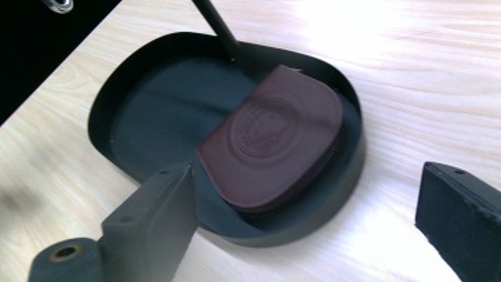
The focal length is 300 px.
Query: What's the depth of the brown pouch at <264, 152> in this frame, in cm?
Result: It's roughly 20.7 centimeters from the lens.
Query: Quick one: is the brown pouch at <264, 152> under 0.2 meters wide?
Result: Yes
